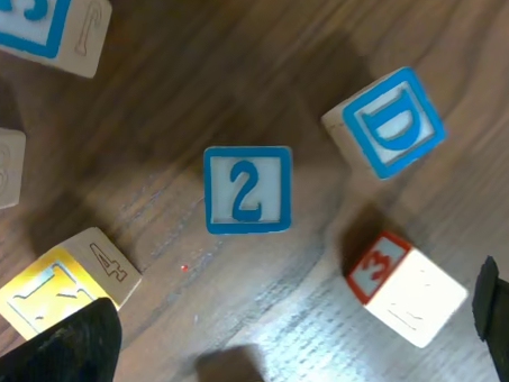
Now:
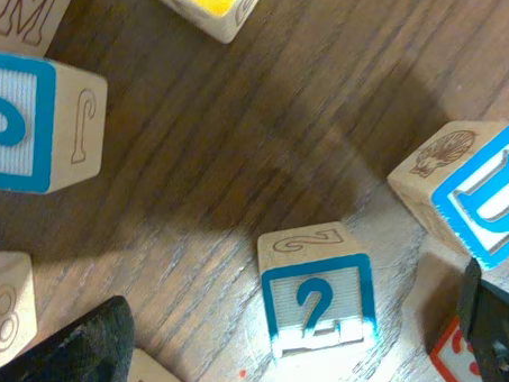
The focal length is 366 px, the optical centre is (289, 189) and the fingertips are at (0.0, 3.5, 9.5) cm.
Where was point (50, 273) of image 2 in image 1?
[38, 154]
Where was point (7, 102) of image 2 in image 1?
out of view
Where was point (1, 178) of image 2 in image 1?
[21, 42]
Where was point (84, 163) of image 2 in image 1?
[85, 58]
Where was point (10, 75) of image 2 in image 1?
out of view
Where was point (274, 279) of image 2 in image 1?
[214, 156]
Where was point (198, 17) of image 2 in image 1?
out of view
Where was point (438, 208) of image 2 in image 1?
[347, 123]
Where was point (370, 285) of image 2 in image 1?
[288, 176]
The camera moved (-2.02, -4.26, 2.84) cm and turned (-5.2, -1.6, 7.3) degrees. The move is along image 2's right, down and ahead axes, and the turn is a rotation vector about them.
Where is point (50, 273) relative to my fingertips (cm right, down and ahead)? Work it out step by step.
Match in image 1: (38, 154)
Lens distortion: small
Without the rotation = (38, 154) rotated by (5.2, 1.6, -7.3) degrees = (46, 153)
Parallax in y = 153 - 273 = -120 px
Pixels from centre = 153 - 189 = -36 px
Depth = (focal length * move down - pixels from centre * move ahead) / parallax = (366 * (-4.26) - (-36) * 2.84) / (-120) = (-1559.16 - (-102.24)) / (-120) = -1456.92 / (-120) = 12.1 cm
Right of the camera = (x - centre x) * depth / focal length = (50 - 289) * 12.1 / 366 = -7.9 cm
Down from the camera = (y - centre y) * depth / focal length = (273 - 189) * 12.1 / 366 = 2.8 cm
Offset = (right, down, depth) - fingertips = (-7.9, 2.8, 12.1) - (0.0, 3.5, 9.5) = (-7.9, -0.7, 2.6) cm
Between the fingers? no
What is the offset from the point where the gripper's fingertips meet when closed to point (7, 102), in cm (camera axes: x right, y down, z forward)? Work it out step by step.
Match in image 1: out of view, so can't triangulate
Depth by eye ≈ 8.2 cm
Right of the camera = (x - centre x) * depth / focal length = (7 - 289) * 8.2 / 366 = -6.3 cm
Down from the camera = (y - centre y) * depth / focal length = (102 - 189) * 8.2 / 366 = -1.9 cm
Offset = (right, down, depth) - fingertips = (-6.3, -1.9, 8.2) - (0.0, 3.5, 9.5) = (-6.3, -5.4, -1.3) cm
Between the fingers? no
